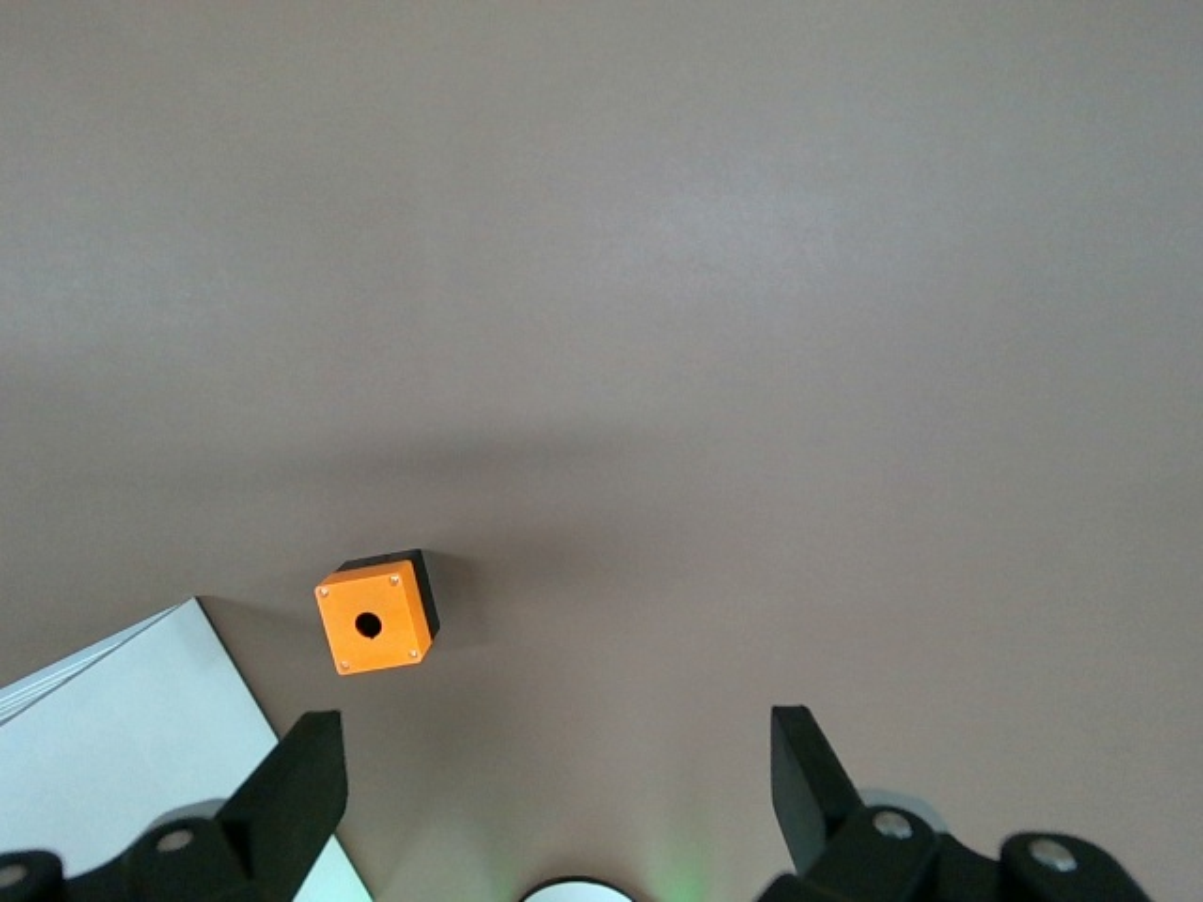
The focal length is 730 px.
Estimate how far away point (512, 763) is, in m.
0.675
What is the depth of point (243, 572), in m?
0.644
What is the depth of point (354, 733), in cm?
67.3
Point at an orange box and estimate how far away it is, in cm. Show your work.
Position in the image: (373, 602)
Edges: (324, 626), (434, 600)
Size in the image = sqrt((434 - 324)**2 + (626 - 600)**2) = 113 px
Real size ~ 9.0 cm
Distance from the camera = focal length * real size / size in the image = 730 * 9.0 / 113 = 58.1 cm
